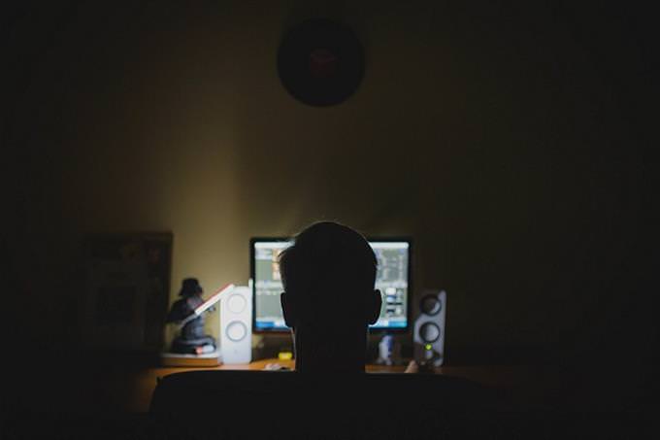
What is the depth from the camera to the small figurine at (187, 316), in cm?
204.9
